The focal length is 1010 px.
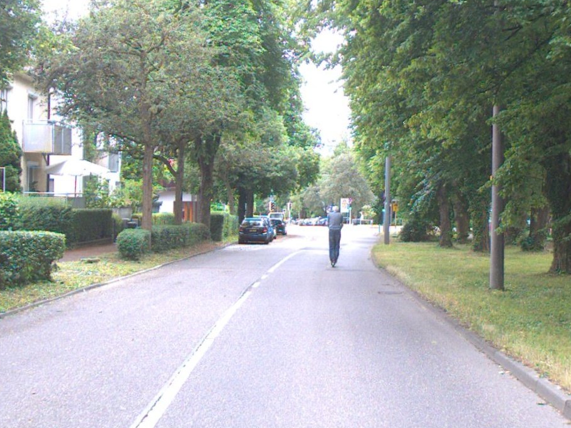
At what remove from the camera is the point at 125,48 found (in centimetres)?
3485

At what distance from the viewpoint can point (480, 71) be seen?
16134mm

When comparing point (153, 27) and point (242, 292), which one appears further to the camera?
point (153, 27)

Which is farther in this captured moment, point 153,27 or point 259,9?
point 259,9

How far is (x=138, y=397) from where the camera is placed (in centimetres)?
863

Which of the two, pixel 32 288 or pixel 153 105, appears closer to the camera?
pixel 32 288

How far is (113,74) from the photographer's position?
32704mm

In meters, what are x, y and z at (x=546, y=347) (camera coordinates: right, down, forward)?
(2.80, 1.36, 10.72)

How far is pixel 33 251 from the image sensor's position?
1896 centimetres

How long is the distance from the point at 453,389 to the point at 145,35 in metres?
26.8

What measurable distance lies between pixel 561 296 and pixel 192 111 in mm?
21353

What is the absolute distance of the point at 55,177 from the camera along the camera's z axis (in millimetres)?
54732

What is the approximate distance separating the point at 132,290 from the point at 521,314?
880 cm

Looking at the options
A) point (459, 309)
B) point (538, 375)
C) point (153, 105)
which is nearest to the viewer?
point (538, 375)

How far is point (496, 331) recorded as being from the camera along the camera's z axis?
12.2 meters

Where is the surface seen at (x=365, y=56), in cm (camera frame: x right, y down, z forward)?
(202, -376, 2532)

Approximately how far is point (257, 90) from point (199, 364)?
131 feet

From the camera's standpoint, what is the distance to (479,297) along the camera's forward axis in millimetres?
17545

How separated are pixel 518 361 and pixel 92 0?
27.1 meters

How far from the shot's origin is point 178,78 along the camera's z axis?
34145mm

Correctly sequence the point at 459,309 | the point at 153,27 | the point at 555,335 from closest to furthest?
1. the point at 555,335
2. the point at 459,309
3. the point at 153,27

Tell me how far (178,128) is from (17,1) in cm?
2086

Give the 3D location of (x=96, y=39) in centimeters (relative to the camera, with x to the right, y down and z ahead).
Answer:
(-575, -508, 3107)
